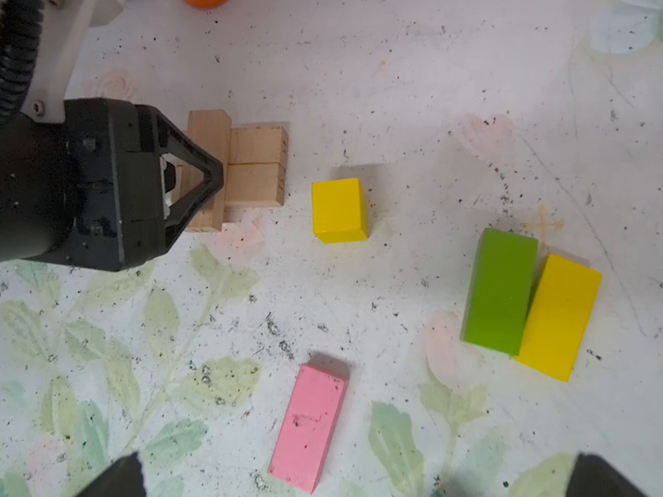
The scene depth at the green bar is 234 mm.
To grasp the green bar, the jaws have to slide right.
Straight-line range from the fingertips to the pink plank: 166 mm.
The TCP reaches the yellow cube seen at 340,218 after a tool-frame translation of 7 mm to the left, 22 mm down and 172 mm forward.
